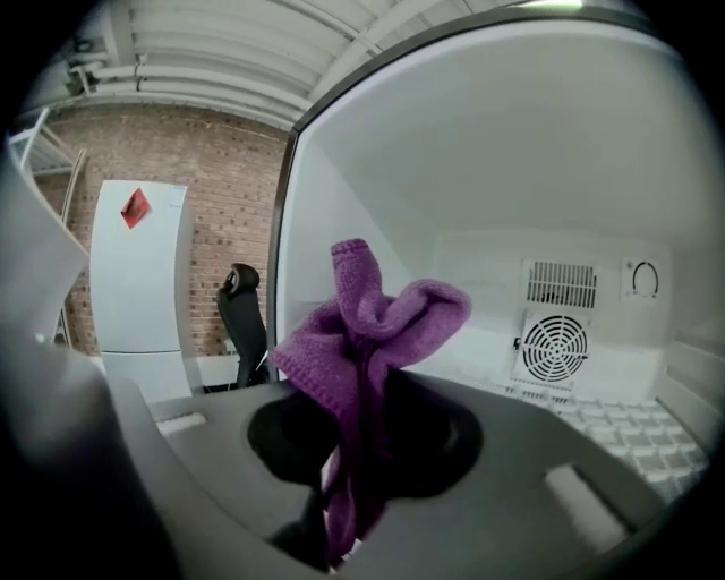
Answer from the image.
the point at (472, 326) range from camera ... 18.5 centimetres
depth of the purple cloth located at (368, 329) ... 7.8 centimetres
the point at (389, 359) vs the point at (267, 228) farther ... The point at (267, 228)
